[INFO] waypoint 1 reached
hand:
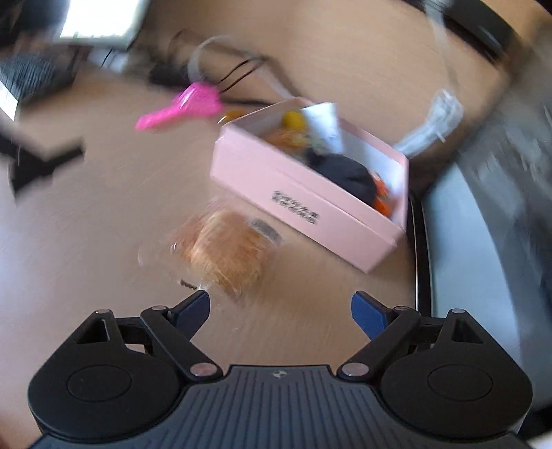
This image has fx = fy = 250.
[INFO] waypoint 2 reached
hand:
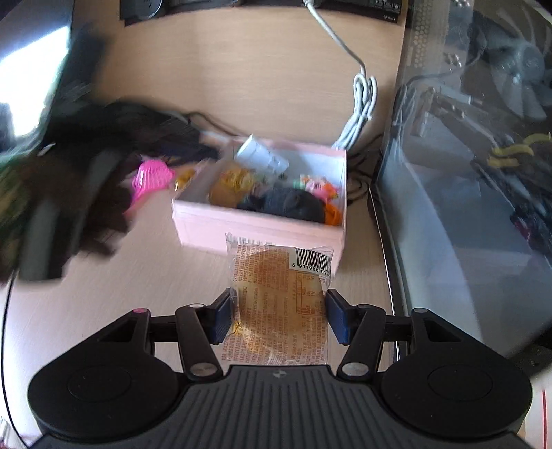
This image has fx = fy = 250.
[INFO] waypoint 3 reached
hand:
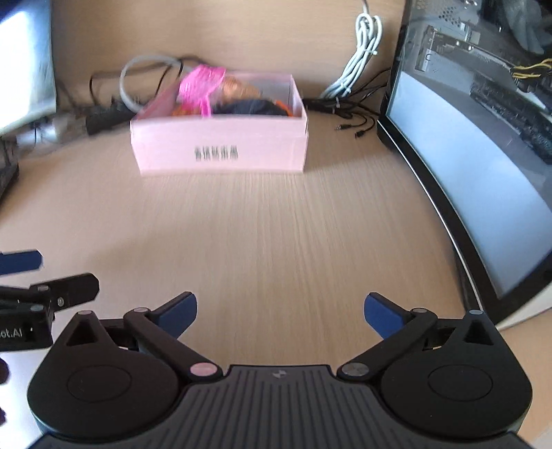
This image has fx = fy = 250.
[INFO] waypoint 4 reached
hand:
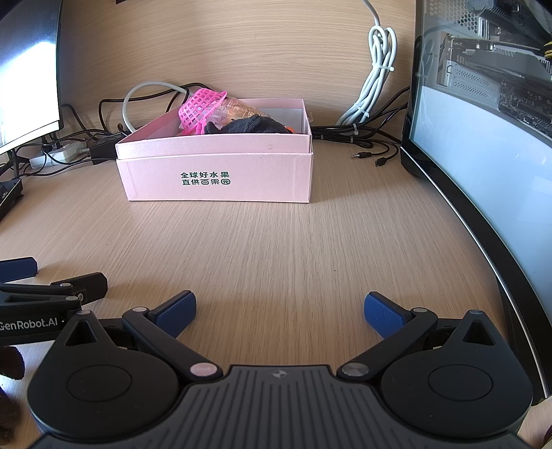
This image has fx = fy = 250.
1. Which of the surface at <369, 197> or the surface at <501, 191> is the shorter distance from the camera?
the surface at <501, 191>
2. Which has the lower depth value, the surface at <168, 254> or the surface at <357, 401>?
the surface at <357, 401>
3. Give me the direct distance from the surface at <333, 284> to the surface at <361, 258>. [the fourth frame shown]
0.036 m
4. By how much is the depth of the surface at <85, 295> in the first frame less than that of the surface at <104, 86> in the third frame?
0.228 m
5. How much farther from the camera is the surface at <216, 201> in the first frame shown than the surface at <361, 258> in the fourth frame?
0.051 m
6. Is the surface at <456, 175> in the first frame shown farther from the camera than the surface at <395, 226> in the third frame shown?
yes
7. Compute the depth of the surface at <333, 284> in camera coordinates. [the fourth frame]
0.162 m
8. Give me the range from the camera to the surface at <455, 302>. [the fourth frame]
0.147 m
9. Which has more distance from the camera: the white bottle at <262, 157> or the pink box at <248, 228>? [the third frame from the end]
the white bottle
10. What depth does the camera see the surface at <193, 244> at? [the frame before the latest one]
0.199 m
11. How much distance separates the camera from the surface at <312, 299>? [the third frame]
0.177 m
